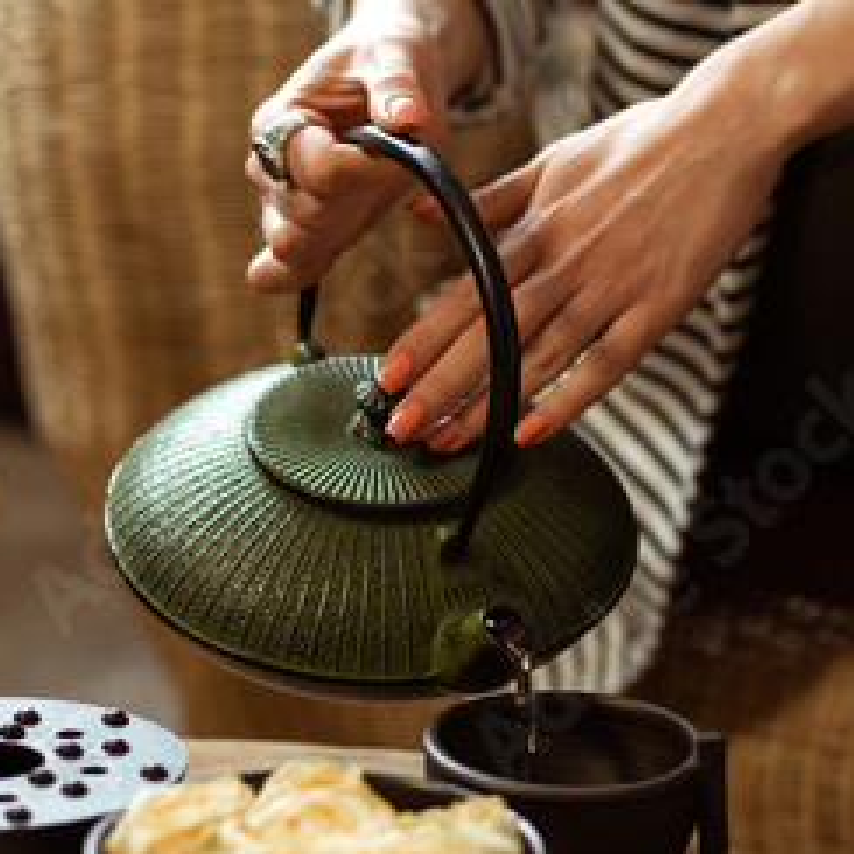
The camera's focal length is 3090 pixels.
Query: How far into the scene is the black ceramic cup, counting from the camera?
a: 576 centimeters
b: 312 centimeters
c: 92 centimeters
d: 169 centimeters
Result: c: 92 centimeters
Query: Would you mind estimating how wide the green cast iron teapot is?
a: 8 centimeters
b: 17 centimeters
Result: b: 17 centimeters
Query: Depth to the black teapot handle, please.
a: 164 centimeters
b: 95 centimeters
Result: b: 95 centimeters
